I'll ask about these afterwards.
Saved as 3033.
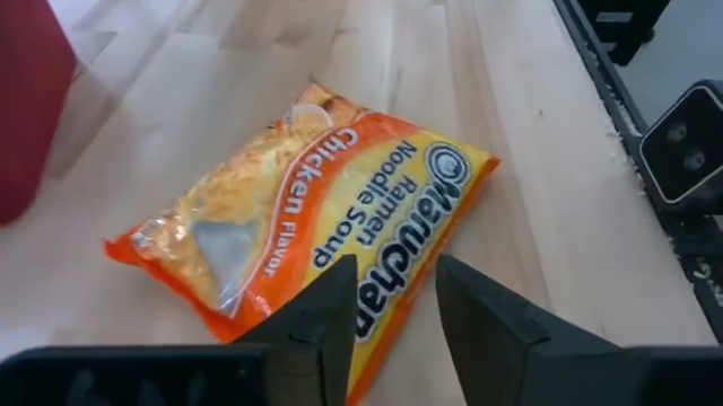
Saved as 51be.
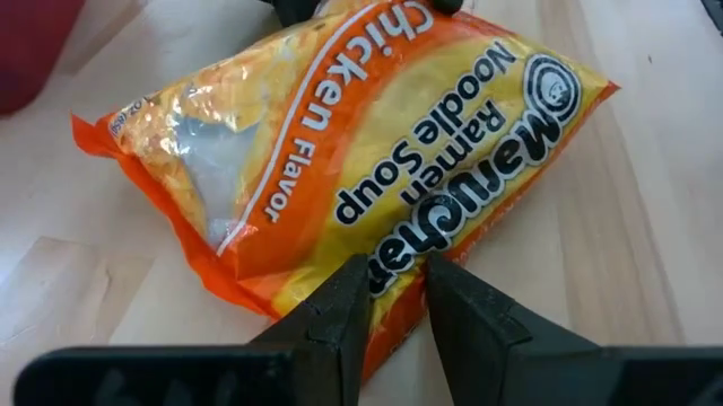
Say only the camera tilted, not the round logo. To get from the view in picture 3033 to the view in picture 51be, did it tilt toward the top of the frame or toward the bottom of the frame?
toward the bottom of the frame
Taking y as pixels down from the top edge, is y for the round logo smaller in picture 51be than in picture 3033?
yes
